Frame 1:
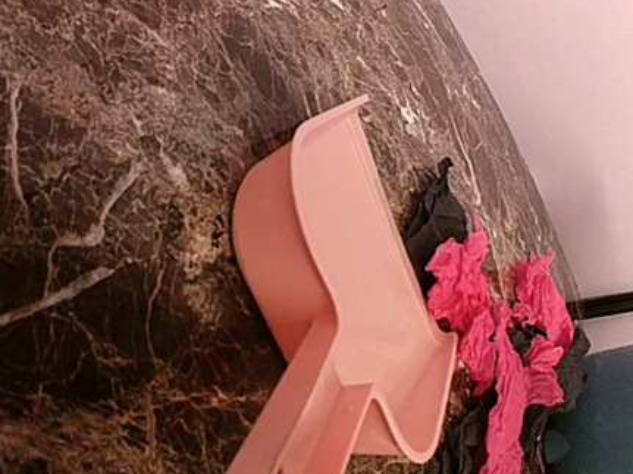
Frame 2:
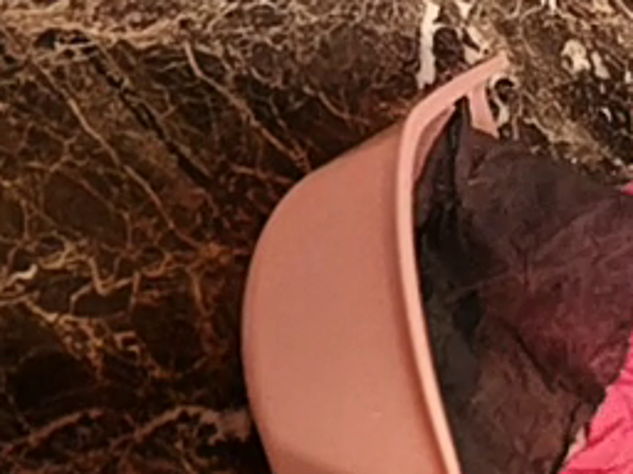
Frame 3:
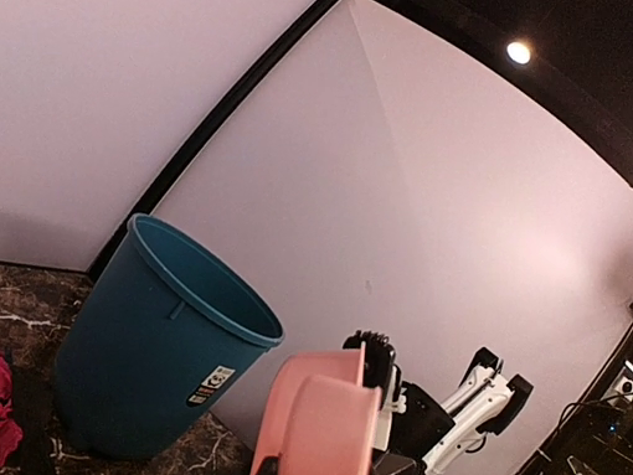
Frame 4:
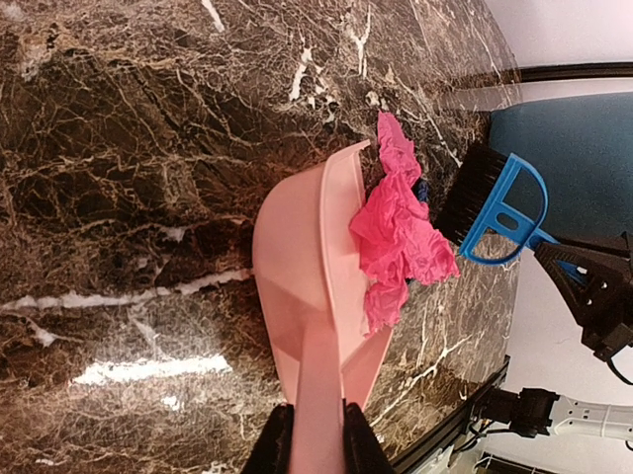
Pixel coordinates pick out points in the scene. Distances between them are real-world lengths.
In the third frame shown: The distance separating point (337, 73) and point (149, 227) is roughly 59 cm.
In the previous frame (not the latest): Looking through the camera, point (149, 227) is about 54 cm away.
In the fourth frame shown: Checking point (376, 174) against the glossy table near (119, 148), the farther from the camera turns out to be point (376, 174).
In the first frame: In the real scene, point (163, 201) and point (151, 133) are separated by 2 cm, point to point.
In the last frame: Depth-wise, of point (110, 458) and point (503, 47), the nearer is point (110, 458).
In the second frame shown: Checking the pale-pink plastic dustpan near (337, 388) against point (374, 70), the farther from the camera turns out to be point (374, 70).
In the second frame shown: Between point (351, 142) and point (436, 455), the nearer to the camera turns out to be point (436, 455).
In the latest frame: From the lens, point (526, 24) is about 52 cm away.
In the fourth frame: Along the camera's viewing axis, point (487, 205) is 25 cm out.
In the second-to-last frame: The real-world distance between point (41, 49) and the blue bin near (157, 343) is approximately 45 cm.
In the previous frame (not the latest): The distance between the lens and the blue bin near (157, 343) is 41 cm.
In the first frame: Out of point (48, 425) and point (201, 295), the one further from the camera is point (201, 295).
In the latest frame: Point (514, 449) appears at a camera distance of 63 cm.
